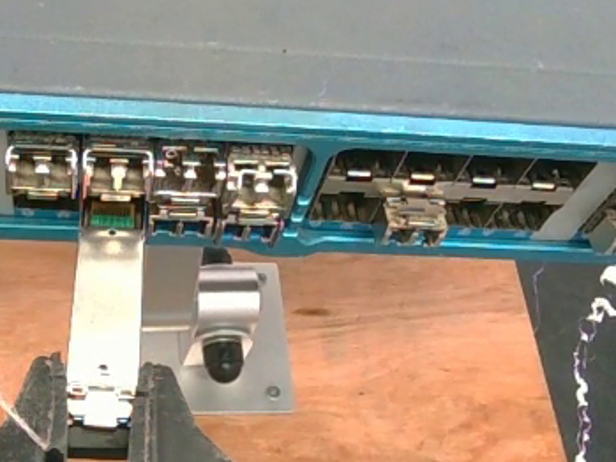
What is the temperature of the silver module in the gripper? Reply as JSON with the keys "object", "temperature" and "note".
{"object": "silver module in the gripper", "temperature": null, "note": "The temperature can't be told from a photo."}
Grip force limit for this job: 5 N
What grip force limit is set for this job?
5 N
Are the camera and the spot at <161, 178> separated by more than 0.26 m?
no
Please tell me whether the board seen at <408, 388> or the spot at <569, 124> is farther from the camera.
board seen at <408, 388>
Give the depth of the spot at <253, 374> relative to the camera. (in metres) Just the number.
0.455
Who's farther from the camera here, the plug seen at <108, 309> or the spot at <200, 362>?
spot at <200, 362>
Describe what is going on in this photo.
A dark gripper at the lower left holds a slim silver module with its far end at a port on a teal-edged network device. Other ports along the device are empty or already hold metal modules. Below it are a wooden surface and a silver metal fixture with black ends.
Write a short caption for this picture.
Gripper holding a module at a network port
